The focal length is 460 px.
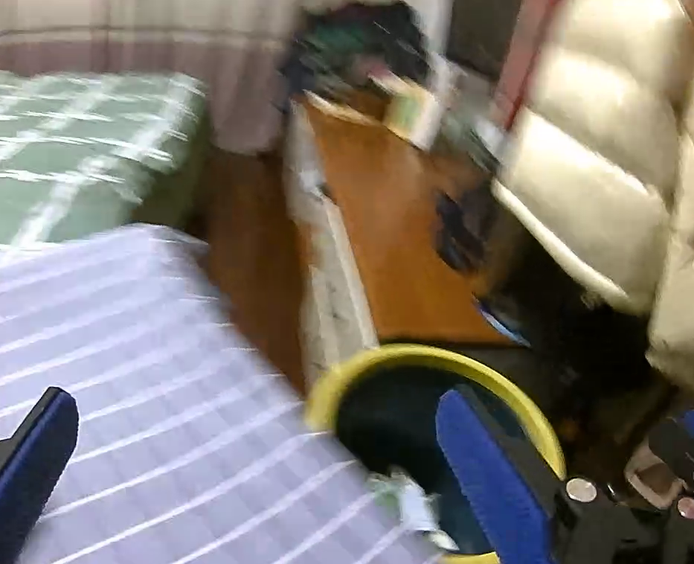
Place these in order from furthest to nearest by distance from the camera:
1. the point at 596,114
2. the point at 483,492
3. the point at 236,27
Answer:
1. the point at 236,27
2. the point at 596,114
3. the point at 483,492

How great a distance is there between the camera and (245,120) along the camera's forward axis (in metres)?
2.716

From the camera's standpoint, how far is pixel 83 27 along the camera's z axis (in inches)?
85.61

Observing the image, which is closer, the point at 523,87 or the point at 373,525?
the point at 373,525

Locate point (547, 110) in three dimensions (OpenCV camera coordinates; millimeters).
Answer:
(270, -214, 526)

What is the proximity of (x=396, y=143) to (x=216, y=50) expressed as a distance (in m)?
1.591

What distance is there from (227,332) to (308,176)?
4.415 ft

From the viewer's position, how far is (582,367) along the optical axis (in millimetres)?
527

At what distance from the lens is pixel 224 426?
10.64 inches

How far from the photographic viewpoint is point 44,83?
1.517 meters

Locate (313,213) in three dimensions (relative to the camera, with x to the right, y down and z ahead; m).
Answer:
(-0.100, -0.209, 1.386)

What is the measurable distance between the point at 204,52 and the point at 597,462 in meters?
2.789

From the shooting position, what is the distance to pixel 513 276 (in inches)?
28.54

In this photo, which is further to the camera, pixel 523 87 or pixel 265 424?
pixel 523 87

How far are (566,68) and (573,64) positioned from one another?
14mm

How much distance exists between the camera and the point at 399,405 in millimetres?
467

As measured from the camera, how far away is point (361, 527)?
0.236 m

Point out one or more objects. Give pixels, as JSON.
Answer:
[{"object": "yellow-rimmed bin", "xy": [435, 450]}]
